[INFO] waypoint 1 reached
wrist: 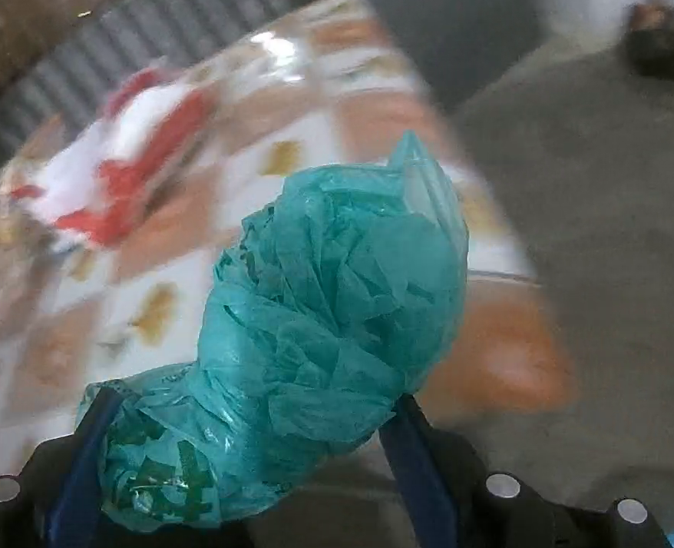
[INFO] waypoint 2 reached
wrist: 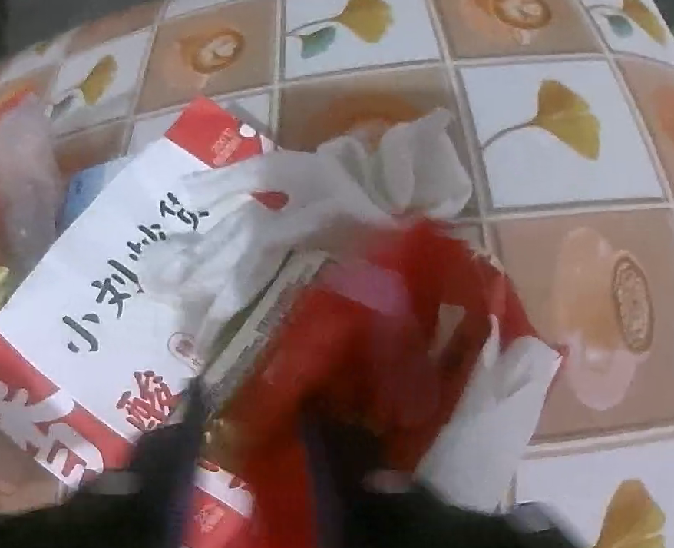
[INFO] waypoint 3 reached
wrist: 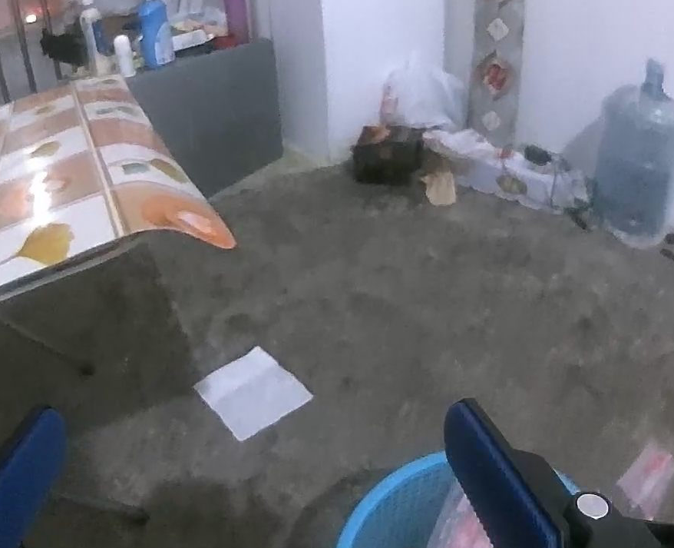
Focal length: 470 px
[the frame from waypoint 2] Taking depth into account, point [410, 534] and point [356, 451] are 2.7cm apart.
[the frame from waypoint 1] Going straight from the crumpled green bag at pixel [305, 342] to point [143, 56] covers 247.5cm.
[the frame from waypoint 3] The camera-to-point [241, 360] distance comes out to 80.7cm.
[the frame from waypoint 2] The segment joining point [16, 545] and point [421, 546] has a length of 6.7cm.
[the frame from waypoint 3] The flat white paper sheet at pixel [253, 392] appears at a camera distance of 74.8cm.
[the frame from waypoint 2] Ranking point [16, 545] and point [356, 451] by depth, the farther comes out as point [356, 451].
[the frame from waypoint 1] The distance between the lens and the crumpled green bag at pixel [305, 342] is 10.1cm.
